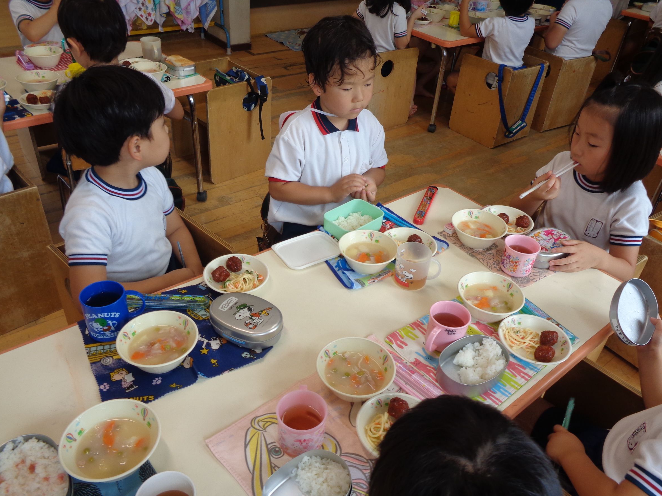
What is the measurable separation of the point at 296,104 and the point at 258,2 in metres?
2.18

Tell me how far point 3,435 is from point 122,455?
246mm

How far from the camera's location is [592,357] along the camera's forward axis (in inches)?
74.2

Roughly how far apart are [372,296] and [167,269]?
774 mm

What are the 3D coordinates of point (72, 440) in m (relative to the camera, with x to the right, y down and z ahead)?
(-0.46, 0.34, 0.86)

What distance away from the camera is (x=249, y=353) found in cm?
110

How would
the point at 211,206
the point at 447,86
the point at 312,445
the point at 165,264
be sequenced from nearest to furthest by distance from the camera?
1. the point at 312,445
2. the point at 165,264
3. the point at 211,206
4. the point at 447,86

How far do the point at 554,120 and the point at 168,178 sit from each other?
3482mm

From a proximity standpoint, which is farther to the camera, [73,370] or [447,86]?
[447,86]

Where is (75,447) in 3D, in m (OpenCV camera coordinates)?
(-0.45, 0.35, 0.86)

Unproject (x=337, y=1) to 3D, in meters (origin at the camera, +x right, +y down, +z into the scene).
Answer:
(0.09, -3.24, 6.32)

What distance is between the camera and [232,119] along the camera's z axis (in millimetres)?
3010

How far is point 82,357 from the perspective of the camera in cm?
107

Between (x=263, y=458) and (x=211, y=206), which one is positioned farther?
(x=211, y=206)

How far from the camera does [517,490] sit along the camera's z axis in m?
0.52

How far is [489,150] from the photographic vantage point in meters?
3.92

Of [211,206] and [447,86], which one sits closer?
[211,206]

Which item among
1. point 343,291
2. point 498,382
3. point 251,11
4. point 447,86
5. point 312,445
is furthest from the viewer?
point 251,11

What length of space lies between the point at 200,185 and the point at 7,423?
7.18 ft

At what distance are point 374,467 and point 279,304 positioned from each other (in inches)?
26.5

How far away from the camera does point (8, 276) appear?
6.55 feet

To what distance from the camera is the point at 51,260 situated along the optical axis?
1.54 metres

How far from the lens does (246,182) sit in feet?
10.6
